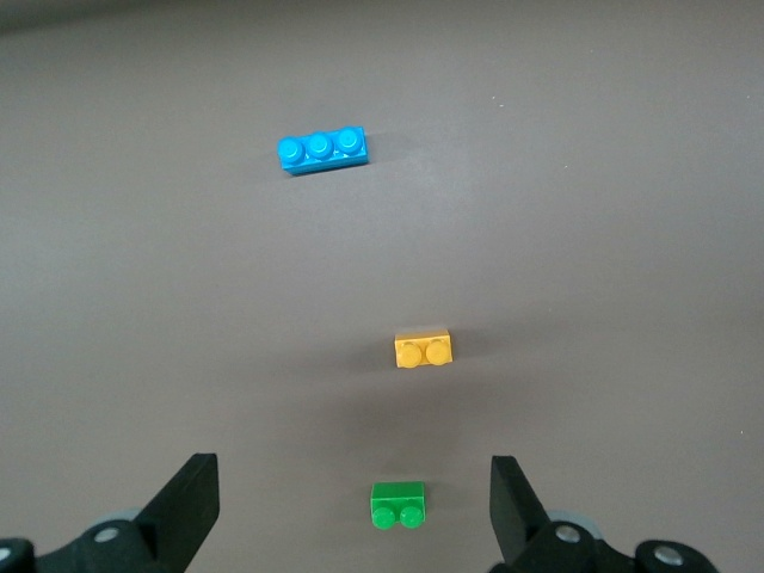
fingertip offset to the block seen at (325,149): left 5.5 centimetres, up 18.4 centimetres, forward 34.7 centimetres
the small orange-yellow plastic two-stud brick L/R: right
